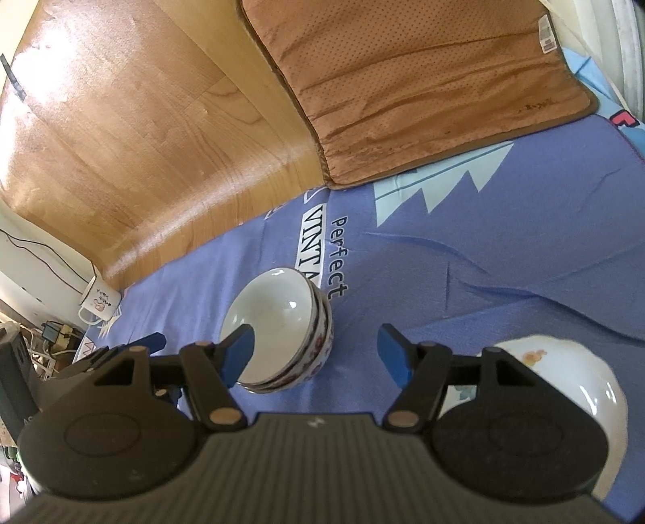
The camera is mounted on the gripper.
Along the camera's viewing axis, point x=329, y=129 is 0.372 m out.
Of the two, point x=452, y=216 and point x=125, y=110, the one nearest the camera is point x=452, y=216.
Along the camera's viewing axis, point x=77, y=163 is 0.432 m out.
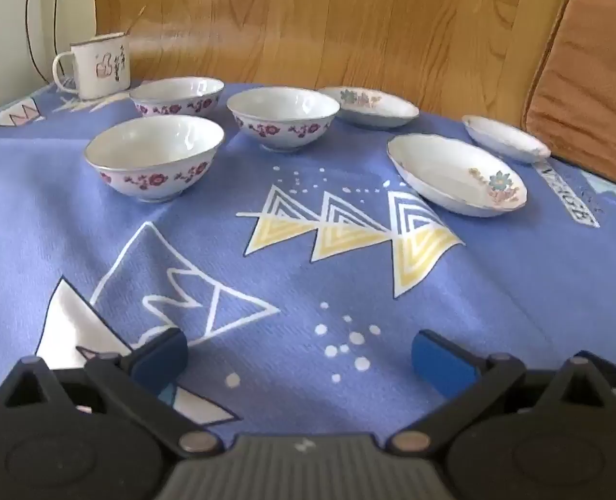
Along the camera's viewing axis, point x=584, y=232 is 0.247 m out.
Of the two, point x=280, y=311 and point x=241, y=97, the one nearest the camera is point x=280, y=311.
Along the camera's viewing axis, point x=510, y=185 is 0.258 m out.
